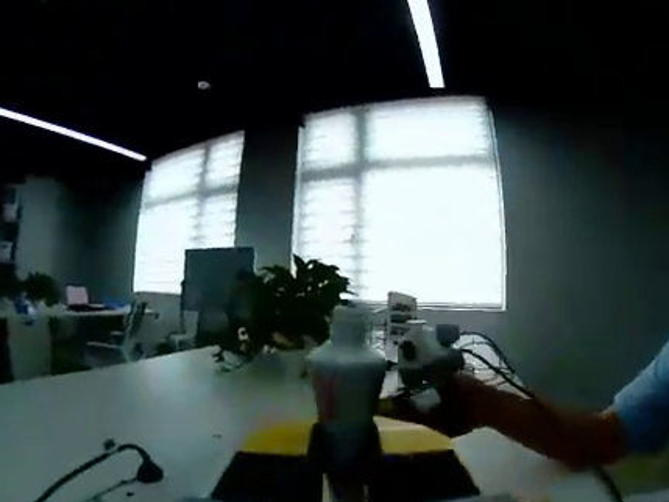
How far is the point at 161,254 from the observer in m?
3.543

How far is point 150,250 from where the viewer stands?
363.8cm

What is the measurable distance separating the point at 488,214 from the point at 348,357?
258.8 centimetres

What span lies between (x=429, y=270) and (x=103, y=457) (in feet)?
8.083

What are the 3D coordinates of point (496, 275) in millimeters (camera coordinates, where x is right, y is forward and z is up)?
(1244, 2301, -163)

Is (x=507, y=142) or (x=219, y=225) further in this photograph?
(x=219, y=225)

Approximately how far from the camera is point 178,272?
339.7cm

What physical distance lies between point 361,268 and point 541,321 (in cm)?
150.3

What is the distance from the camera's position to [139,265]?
12.152 ft

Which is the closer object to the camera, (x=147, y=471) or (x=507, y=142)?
(x=147, y=471)

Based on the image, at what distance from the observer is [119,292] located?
3746mm

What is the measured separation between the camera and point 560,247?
202.3 cm

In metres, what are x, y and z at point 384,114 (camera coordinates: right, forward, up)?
(0.446, 2.769, 1.238)

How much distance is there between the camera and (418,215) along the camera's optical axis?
2570 mm

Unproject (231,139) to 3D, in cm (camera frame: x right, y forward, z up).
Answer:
(-111.4, 333.5, 123.8)

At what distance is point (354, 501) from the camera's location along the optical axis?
9.5 centimetres

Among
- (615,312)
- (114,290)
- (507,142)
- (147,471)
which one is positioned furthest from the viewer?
(114,290)

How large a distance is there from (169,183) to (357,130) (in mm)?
2389

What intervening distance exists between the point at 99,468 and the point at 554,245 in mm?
2656

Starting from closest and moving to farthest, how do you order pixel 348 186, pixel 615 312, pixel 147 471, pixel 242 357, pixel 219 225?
pixel 147 471 → pixel 242 357 → pixel 615 312 → pixel 348 186 → pixel 219 225

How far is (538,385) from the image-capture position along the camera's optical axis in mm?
1952

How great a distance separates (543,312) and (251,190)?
276.4cm

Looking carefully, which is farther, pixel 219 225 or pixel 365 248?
pixel 219 225
